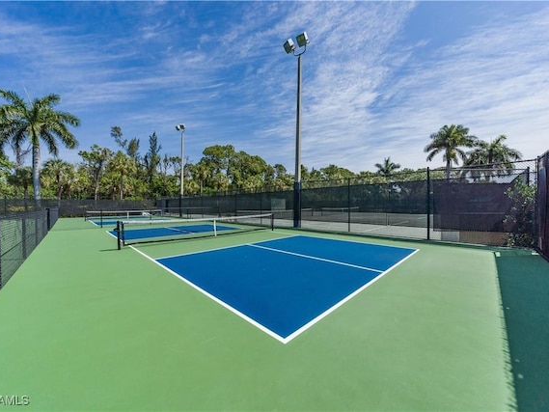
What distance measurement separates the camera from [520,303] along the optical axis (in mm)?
4058

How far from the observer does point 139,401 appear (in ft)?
6.81

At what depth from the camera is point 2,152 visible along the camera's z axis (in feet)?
71.5

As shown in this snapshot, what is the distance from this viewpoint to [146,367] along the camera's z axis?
2.50 metres

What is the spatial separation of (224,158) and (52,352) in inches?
2141

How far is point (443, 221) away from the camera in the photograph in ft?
31.6

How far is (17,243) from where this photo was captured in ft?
23.8

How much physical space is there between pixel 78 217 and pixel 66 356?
3195 cm

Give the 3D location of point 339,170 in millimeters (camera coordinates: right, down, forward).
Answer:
(14975, -8260, 62540)

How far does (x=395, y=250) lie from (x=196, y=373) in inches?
292

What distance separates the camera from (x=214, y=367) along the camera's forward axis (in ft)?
8.17

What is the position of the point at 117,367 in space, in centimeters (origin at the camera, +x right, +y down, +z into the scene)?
(-148, 151, 251)

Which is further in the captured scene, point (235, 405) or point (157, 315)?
point (157, 315)

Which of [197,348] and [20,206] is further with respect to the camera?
[20,206]

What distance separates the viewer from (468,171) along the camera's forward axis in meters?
9.61

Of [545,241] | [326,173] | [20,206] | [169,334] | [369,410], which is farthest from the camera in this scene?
[326,173]

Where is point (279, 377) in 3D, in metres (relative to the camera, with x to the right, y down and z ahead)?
(0.04, 1.50, 2.35)

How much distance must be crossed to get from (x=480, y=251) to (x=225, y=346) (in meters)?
8.48

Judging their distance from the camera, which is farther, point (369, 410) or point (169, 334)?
point (169, 334)

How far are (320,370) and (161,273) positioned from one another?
4.37 meters

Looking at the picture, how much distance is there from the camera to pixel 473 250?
826 cm

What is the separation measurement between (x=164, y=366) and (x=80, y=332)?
4.81 feet

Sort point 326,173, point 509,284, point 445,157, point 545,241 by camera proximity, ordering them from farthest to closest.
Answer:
point 326,173 > point 445,157 > point 545,241 > point 509,284
